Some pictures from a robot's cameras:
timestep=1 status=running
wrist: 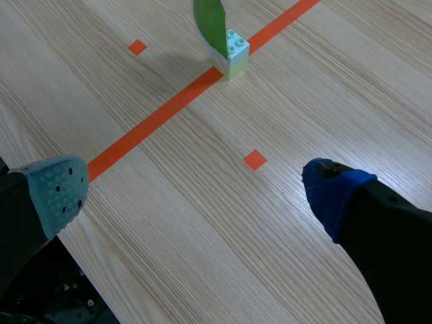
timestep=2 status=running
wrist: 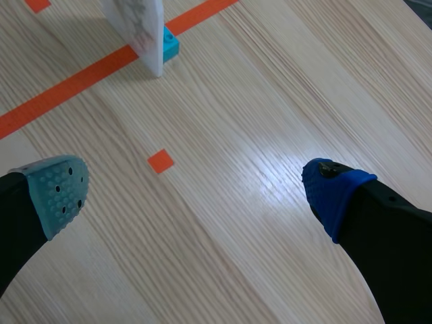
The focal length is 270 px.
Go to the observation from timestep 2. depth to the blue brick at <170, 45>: 27 cm
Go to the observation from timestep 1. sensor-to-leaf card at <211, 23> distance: 27 cm
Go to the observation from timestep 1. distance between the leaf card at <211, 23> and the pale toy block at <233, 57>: 5 cm
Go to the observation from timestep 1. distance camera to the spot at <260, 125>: 31 cm
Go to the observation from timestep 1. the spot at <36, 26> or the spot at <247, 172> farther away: the spot at <36, 26>
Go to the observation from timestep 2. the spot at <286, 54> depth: 31 cm
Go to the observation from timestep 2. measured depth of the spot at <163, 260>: 24 cm
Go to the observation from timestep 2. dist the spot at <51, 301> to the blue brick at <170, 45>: 26 cm
